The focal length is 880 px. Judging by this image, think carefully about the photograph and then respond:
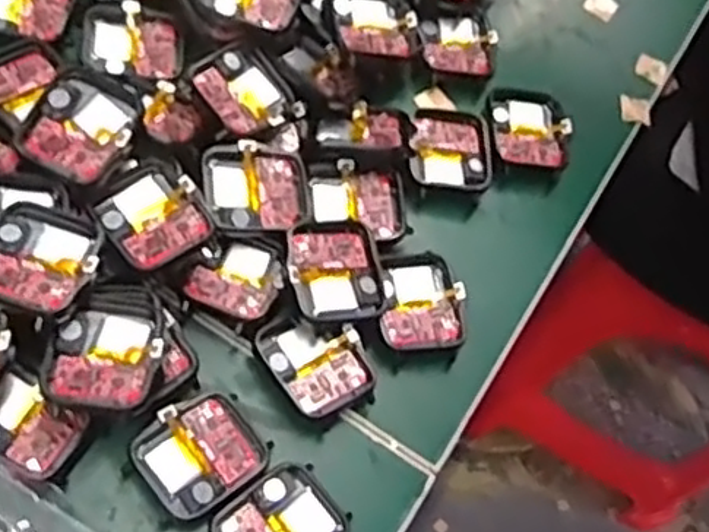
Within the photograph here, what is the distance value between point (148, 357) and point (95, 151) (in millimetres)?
83

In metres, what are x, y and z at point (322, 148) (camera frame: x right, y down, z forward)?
(-0.014, -0.048, 0.373)

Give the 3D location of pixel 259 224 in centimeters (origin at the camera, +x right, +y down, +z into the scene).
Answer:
(-3.8, -1.6, 35.0)

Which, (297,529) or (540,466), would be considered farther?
(540,466)

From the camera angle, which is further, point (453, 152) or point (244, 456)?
point (453, 152)

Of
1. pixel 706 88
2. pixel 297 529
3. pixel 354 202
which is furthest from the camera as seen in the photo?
pixel 706 88

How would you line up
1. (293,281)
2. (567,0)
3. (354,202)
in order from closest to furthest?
(293,281) → (354,202) → (567,0)

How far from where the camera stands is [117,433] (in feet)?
1.020

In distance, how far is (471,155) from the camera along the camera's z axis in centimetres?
39.9

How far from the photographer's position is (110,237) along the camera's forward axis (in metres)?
0.317

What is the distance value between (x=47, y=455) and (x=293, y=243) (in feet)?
0.396

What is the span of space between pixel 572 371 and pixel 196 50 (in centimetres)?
95.7

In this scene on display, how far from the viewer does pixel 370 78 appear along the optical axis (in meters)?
0.403

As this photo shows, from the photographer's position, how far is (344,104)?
386 millimetres

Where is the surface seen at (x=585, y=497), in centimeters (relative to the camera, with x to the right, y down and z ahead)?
(29.9, 30.1, 112.2)

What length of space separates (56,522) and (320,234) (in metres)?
0.148

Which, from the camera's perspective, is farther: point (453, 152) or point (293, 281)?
point (453, 152)

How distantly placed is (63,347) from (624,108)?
11.67 inches

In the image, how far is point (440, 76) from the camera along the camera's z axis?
0.421 m

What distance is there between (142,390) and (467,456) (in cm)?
87.3

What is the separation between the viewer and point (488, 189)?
0.404 meters

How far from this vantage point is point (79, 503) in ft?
0.959

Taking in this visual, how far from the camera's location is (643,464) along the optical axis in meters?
1.044
